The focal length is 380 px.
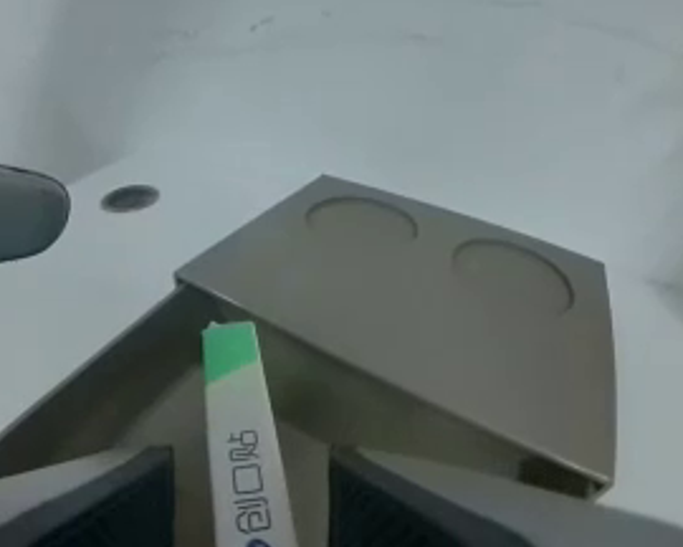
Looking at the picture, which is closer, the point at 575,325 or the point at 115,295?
the point at 575,325

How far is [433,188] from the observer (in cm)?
37.4

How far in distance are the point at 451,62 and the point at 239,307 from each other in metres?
0.270

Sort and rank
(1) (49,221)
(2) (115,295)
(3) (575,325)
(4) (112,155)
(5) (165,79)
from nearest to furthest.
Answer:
1. (1) (49,221)
2. (3) (575,325)
3. (2) (115,295)
4. (5) (165,79)
5. (4) (112,155)

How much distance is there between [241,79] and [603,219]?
14.84 inches

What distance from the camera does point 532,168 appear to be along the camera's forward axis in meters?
0.333

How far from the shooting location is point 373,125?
1.168 feet

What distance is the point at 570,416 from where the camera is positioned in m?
0.161

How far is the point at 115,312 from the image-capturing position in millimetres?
245

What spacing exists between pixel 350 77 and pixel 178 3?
205 millimetres

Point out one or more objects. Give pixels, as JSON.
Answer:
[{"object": "package", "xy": [251, 510]}]

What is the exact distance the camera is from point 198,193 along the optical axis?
1.255 feet

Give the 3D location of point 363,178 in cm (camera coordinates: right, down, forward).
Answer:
(2.4, -9.7, 39.2)

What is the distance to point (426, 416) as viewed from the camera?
0.170 m

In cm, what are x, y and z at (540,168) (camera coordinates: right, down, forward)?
(17.9, -9.1, 33.1)

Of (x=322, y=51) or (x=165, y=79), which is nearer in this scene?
(x=322, y=51)

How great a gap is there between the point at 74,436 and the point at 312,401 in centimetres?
13.0

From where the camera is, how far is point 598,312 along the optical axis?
0.218 m
